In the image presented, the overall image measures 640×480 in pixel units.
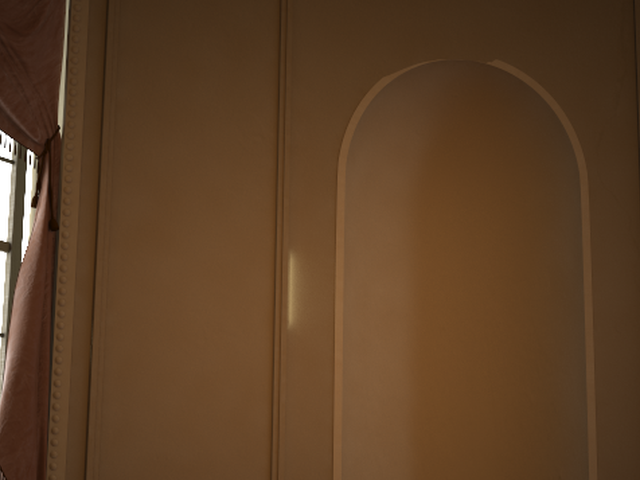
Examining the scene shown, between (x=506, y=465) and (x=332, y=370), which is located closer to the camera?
(x=332, y=370)

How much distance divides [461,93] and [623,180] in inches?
29.3

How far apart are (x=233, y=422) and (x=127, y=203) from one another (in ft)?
2.78

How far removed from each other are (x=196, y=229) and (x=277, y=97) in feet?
2.00

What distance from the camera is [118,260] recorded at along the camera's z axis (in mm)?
4094

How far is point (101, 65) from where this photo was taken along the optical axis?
4.23 m

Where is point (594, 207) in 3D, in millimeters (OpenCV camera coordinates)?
(1034, -119, 4527)

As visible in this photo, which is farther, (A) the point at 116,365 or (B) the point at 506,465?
(B) the point at 506,465

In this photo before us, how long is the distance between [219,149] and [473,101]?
3.72 ft

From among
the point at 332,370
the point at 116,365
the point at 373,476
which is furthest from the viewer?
the point at 373,476

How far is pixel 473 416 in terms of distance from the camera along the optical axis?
4756 millimetres

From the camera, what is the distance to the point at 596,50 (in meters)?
4.69

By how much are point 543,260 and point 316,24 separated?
4.19 feet

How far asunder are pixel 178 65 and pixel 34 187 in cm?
68

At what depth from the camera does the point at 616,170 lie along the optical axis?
4560 millimetres

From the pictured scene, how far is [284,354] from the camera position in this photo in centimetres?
422

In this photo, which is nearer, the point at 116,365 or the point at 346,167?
the point at 116,365

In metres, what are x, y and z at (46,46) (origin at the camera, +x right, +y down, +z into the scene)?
(-0.94, -0.66, 4.14)

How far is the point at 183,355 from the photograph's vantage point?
4113 millimetres

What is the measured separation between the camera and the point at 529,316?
475 cm

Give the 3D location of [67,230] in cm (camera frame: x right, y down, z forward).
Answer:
(-85, -3, 402)

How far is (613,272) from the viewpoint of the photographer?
14.6 ft

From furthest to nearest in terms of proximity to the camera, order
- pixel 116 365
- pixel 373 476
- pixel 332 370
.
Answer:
pixel 373 476
pixel 332 370
pixel 116 365
